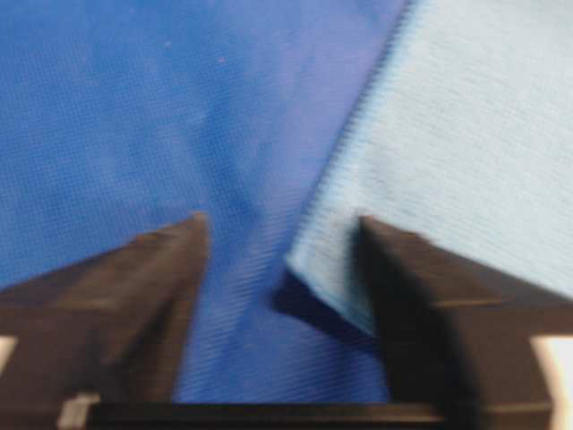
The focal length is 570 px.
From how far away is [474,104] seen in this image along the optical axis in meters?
0.158

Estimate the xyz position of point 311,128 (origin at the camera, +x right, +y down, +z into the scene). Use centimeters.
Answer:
(0.9, -2.2, 15.0)

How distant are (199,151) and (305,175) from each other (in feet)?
0.092

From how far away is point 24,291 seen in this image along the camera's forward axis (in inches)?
3.36

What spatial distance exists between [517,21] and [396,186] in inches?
2.53

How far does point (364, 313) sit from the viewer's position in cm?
15.4

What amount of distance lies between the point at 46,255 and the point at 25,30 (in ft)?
0.210

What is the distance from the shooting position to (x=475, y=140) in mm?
155

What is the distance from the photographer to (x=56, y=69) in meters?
0.152

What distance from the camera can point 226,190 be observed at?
14.3 cm

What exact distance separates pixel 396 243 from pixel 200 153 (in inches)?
2.18

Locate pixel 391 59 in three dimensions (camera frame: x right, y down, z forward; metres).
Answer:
(0.032, -0.043, 0.159)

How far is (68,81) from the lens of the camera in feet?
0.495

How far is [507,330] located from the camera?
7.4cm

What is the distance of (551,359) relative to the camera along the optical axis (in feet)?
0.225

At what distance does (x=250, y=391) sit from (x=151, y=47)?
9.3cm

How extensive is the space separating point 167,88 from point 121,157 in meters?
0.023

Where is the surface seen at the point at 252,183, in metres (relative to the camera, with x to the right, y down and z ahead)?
(-0.006, -0.007, 0.144)
